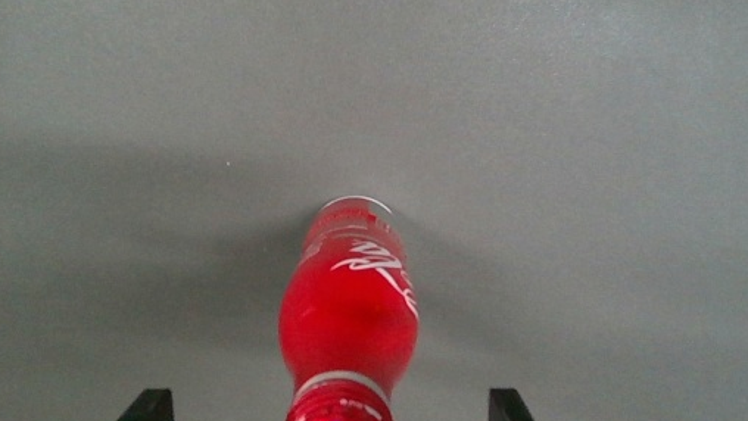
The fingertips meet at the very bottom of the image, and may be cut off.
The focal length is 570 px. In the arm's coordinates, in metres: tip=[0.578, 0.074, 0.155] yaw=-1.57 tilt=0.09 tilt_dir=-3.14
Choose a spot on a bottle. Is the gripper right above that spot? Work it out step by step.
Bottle: at (348, 323)
Going straight down, the gripper lands at: (324, 401)
Error right in the image ≈ 0.006 m
Error up in the image ≈ 0.016 m
Image right, in the arm's axes = (cos(yaw), sin(yaw)) = (cos(-1.57), sin(-1.57)) = (0.001, -1.000)
Image up, in the arm's axes = (-sin(yaw), cos(yaw)) = (1.000, 0.001)
Move = error right × image right + error up × image up = 0.006 × (0.001, -1.000) + 0.016 × (1.000, 0.001) = (0.016, -0.006) m
New position = tip + move = (0.578, 0.074) + (0.016, -0.006) = (0.594, 0.068) m
Length of the move = √(0.016² + (-0.006)²) = 0.017 m
Lined up (within 0.02 m)? 0.017 < 0.02, so yes
